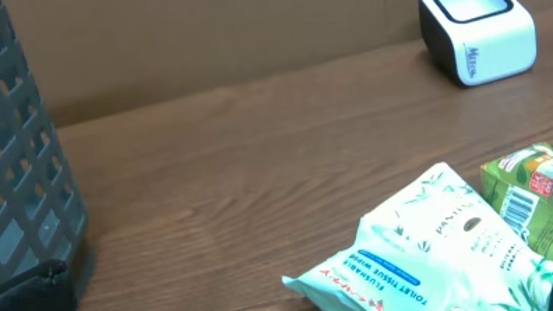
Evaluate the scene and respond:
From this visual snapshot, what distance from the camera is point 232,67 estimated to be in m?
0.632

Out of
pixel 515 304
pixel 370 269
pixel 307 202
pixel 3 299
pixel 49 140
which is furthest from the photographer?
pixel 307 202

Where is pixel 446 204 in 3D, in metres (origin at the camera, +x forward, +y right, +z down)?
(0.291, 0.110, 0.032)

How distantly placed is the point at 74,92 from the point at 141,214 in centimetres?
30.8

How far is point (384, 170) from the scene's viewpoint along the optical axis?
0.390 m

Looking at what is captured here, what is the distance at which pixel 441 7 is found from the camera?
18.58 inches

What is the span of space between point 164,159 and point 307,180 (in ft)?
0.581

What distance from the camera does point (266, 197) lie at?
1.316 ft

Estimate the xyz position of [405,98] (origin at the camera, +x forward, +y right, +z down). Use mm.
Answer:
(481, 140, -62)

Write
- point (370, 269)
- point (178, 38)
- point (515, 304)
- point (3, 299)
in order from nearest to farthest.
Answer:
point (3, 299) < point (515, 304) < point (370, 269) < point (178, 38)

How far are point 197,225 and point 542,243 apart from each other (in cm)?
26.0

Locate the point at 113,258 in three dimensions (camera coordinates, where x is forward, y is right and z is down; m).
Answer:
(0.386, -0.133, 0.084)

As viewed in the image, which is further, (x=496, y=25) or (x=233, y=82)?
(x=233, y=82)

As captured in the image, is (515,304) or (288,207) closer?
(515,304)

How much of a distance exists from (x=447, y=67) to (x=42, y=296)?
477 millimetres

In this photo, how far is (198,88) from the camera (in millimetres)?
648

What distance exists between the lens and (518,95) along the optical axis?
43.2cm

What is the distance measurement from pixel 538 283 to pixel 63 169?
313mm

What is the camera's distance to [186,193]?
438 mm

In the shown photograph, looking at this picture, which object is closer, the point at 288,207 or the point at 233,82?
the point at 288,207

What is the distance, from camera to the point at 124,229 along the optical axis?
415mm

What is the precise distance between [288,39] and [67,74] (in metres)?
0.308

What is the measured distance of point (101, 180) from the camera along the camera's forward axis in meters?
0.497
